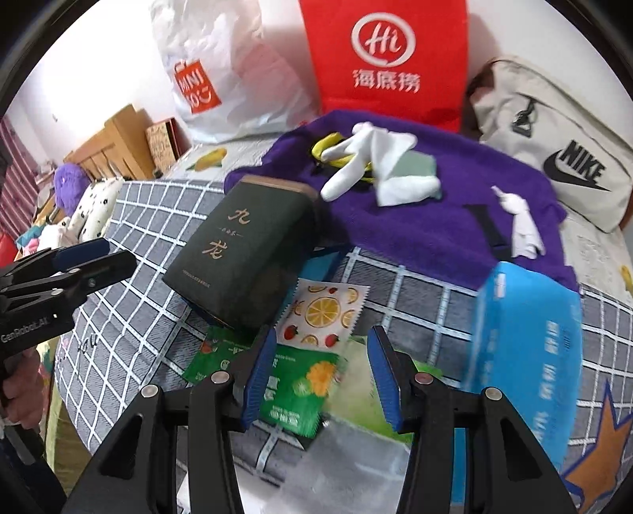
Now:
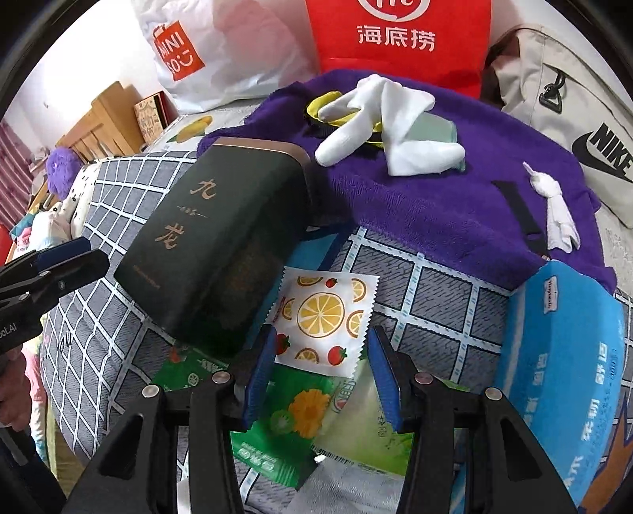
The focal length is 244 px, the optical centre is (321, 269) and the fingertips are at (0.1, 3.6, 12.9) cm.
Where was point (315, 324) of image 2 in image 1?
[318, 319]
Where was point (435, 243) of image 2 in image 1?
[414, 258]
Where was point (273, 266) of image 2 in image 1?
[289, 276]
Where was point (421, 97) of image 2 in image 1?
[404, 140]
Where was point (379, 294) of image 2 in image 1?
[370, 295]
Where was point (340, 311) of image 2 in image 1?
[337, 310]
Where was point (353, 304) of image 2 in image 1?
[348, 305]
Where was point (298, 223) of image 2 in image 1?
[307, 245]
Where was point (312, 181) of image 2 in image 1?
[319, 213]
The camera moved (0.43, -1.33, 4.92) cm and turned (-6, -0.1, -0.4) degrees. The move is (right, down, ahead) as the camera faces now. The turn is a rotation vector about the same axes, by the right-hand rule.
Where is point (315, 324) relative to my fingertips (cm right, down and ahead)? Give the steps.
In image 1: (318, 319)
Lens distortion: small
With the camera's turn undone = (318, 319) rotated by (6, 0.1, 0.4) degrees = (318, 293)
Parallax in y = 293 - 324 = -31 px
Pixels from centre = 293 - 269 = 24 px
Depth = (focal length * move down - pixels from centre * move ahead) / parallax = (244 * (-1.33) - 24 * 4.92) / (-31) = (-324.52 - 118.08) / (-31) = -442.6 / (-31) = 14.3 cm
Right of the camera = (x - centre x) * depth / focal length = (315 - 321) * 14.3 / 244 = -0.4 cm
Down from the camera = (y - centre y) * depth / focal length = (324 - 269) * 14.3 / 244 = 3.2 cm
Offset = (right, down, depth) - fingertips = (-0.4, 3.2, 14.3) - (0.1, 3.6, 12.9) = (-0.5, -0.4, 1.4) cm
Would closing now pinch that exact spot? maybe
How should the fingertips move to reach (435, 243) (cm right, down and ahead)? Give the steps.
In image 1: (414, 258)
Lens distortion: too large to triangulate
Depth by eye ≈ 13.8 cm
Right of the camera ≈ 7.0 cm
Down from the camera ≈ -1.6 cm
Offset = (right, down, depth) - fingertips = (7.0, -1.6, 13.8) - (0.1, 3.6, 12.9) = (6.9, -5.2, 0.9) cm
Would closing now pinch that exact spot? no
